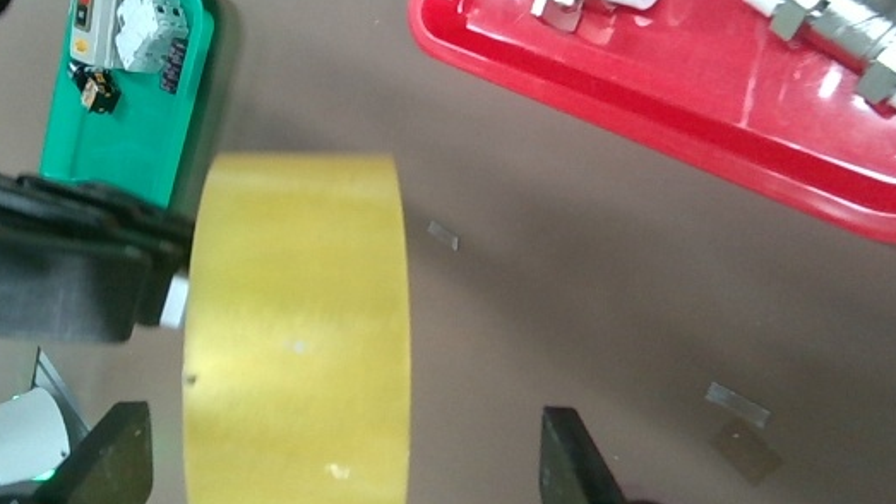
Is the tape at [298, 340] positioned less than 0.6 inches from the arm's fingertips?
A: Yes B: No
B
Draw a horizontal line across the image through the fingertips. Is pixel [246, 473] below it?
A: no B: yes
B
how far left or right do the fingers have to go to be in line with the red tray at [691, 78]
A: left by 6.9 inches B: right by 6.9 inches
B
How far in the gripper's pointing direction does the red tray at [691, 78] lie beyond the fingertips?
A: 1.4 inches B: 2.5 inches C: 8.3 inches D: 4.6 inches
C
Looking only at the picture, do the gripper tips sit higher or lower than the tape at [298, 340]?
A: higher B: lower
B
